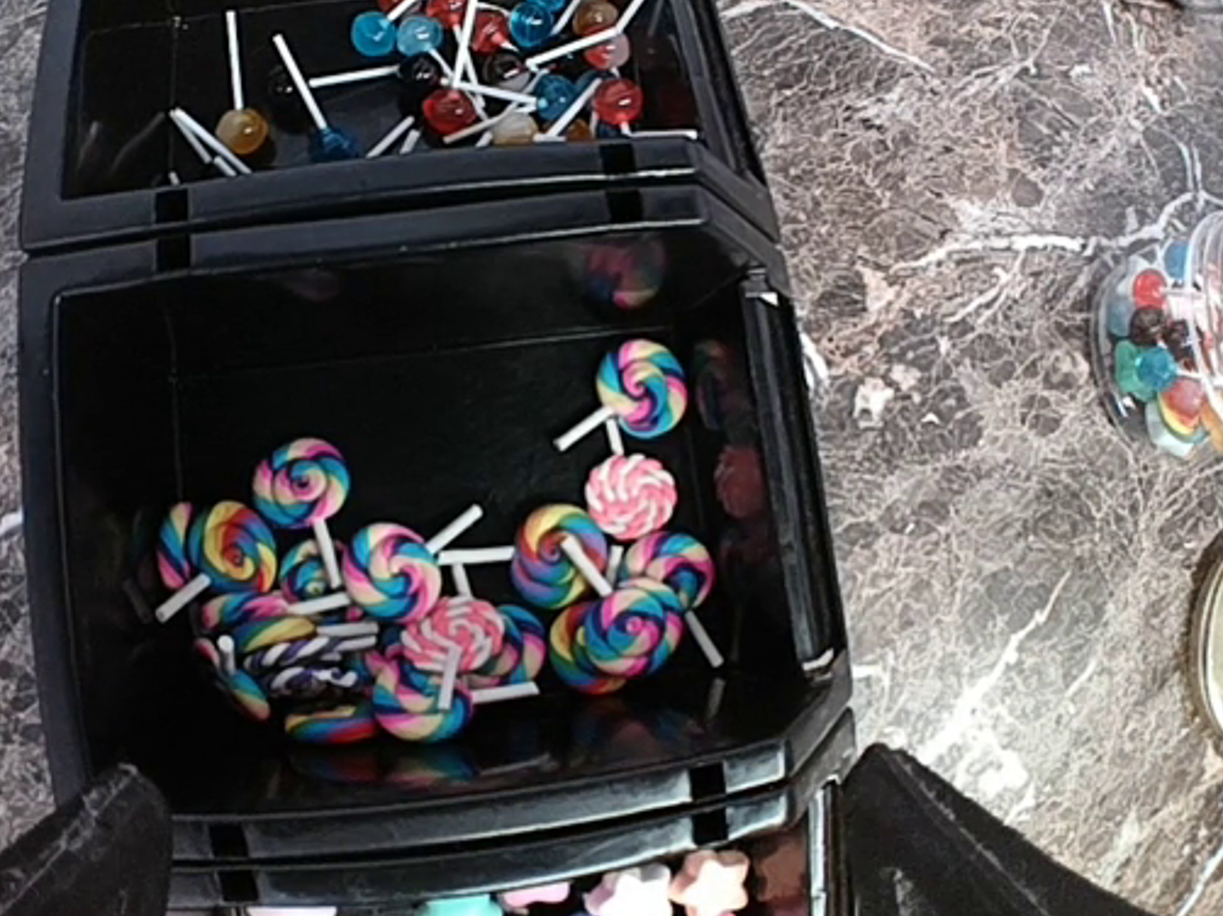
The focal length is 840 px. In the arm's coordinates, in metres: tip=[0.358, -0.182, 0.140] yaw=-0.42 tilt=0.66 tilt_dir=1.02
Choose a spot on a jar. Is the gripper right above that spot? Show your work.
Jar: at (1190, 342)
Spot straight below the gripper: (471, 701)
Gap right in the image ≈ 0.245 m
Gap up in the image ≈ 0.089 m
Image right, in the arm's axes = (cos(yaw), sin(yaw)) = (cos(-0.42), sin(-0.42)) = (0.913, -0.408)
Image up, in the arm's axes = (-sin(yaw), cos(yaw)) = (0.408, 0.913)
Move = gap right × image right + gap up × image up = 0.245 × (0.913, -0.408) + 0.089 × (0.408, 0.913) = (0.260, -0.019) m
Goal = tip + move = (0.358, -0.182) + (0.260, -0.019) = (0.618, -0.201) m
Distance to move = √(0.260² + (-0.019)²) = 0.261 m
Lined up (within 0.02 m)? 0.261 ≥ 0.02, so no
